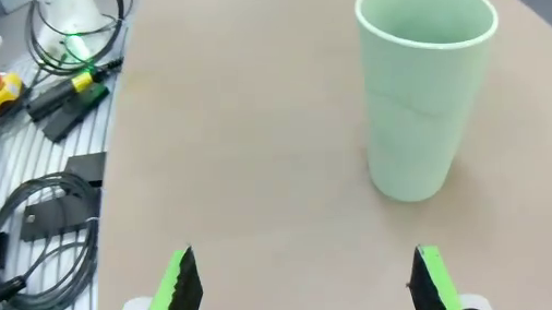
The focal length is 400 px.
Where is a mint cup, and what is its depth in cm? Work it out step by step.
Position in the image: (428, 28)
Endpoints: (365, 93), (480, 83)
Apparent span = √((480 - 365)² + (93 - 83)²) = 115 px
Actual span ≈ 7.4 cm
Distance = focal length × actual span / apparent span = 400 × 7.4 / 115 = 25.7 cm
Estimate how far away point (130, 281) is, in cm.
28.6
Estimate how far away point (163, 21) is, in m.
0.58
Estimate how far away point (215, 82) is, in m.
0.45
